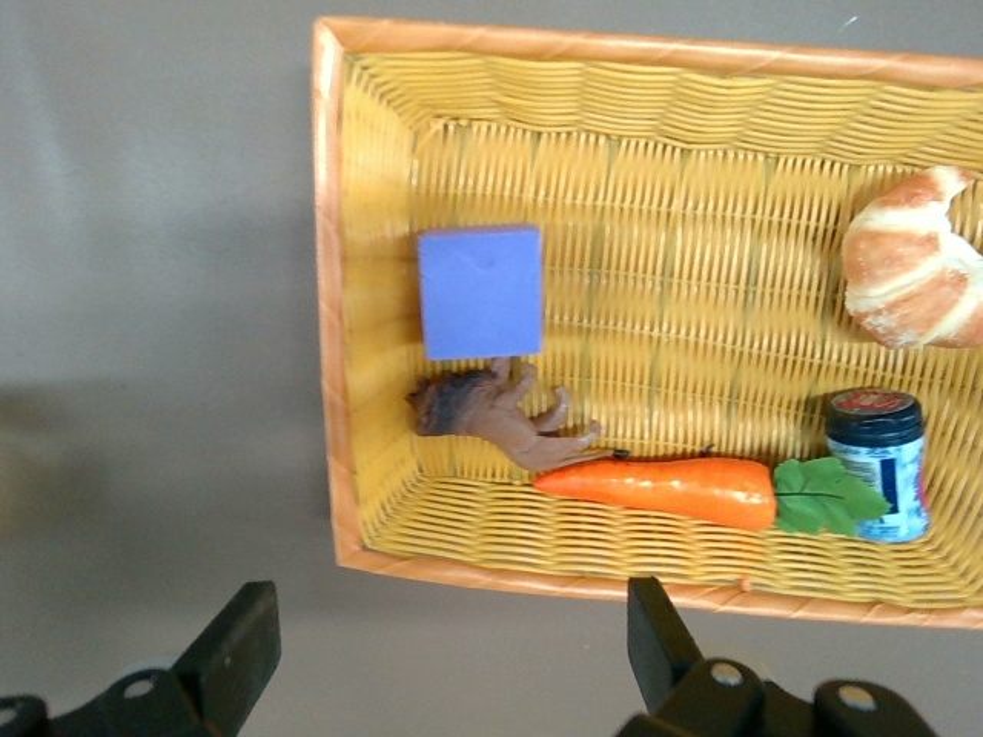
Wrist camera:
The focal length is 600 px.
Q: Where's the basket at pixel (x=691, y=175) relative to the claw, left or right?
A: right
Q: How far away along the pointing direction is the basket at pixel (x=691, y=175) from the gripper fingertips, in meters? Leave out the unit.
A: 0.184
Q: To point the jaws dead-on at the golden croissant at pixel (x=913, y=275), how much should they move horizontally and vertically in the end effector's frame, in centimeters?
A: 22.3 to the right, 9.2 up
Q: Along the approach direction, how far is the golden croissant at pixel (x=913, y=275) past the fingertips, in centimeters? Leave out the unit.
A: 14.2
